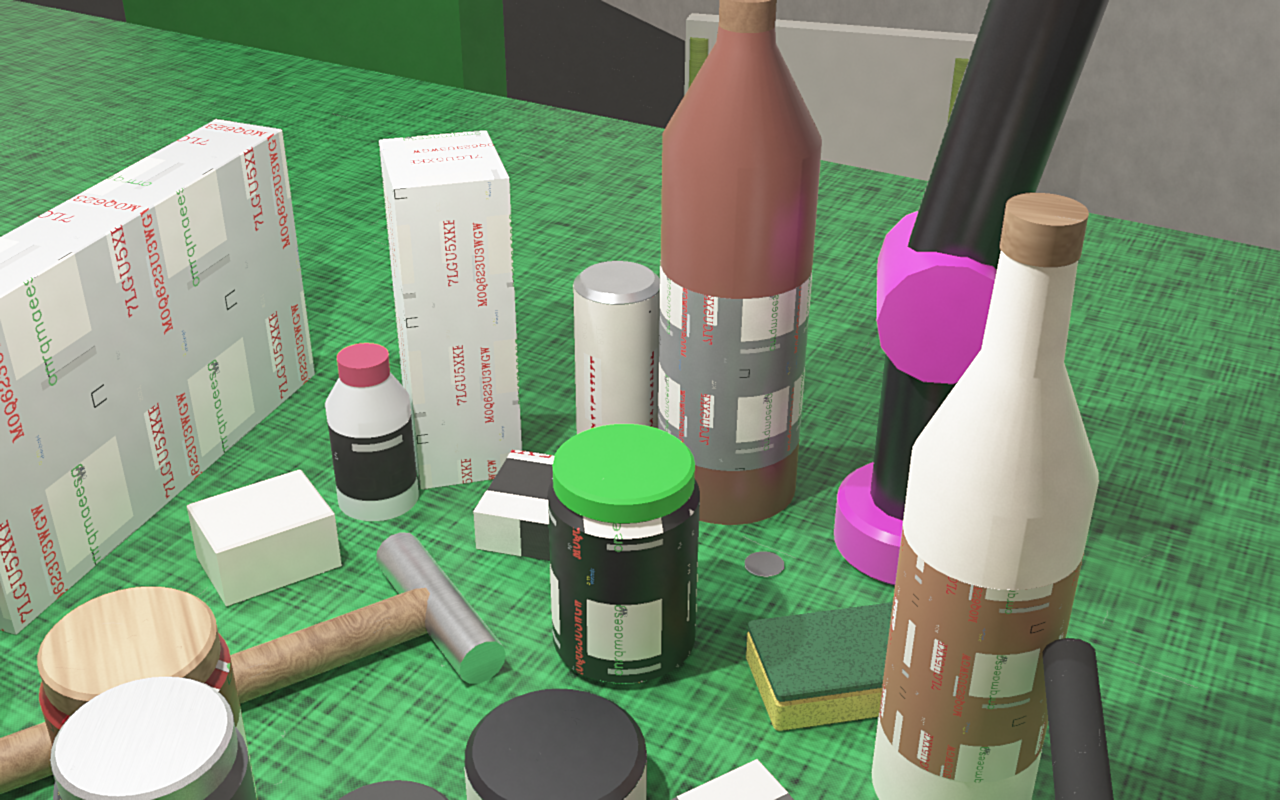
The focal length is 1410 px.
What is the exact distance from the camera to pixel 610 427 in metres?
0.732

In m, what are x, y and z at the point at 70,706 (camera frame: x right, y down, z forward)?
(-0.226, 0.121, 0.558)

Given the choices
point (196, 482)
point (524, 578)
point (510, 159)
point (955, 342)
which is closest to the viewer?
point (955, 342)

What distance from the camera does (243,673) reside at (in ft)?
2.342

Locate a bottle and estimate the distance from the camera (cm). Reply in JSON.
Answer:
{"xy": [738, 269], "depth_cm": 77.1}

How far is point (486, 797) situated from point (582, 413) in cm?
30.5

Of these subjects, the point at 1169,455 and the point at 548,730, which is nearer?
the point at 548,730

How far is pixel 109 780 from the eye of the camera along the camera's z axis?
1.617 ft

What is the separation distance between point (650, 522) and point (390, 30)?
1276 mm

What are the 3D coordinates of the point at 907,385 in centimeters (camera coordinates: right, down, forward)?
(14.5, -0.8, 76.4)

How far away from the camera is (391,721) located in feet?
2.351

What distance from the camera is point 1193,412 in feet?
3.199

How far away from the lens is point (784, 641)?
73.1cm

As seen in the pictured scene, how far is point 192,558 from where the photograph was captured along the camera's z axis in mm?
830

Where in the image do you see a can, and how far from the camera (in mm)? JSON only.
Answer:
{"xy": [617, 345], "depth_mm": 844}

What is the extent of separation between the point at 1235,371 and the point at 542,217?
1.915 feet

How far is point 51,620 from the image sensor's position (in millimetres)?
782

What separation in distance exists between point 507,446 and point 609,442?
18.4cm

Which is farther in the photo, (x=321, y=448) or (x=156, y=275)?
(x=321, y=448)
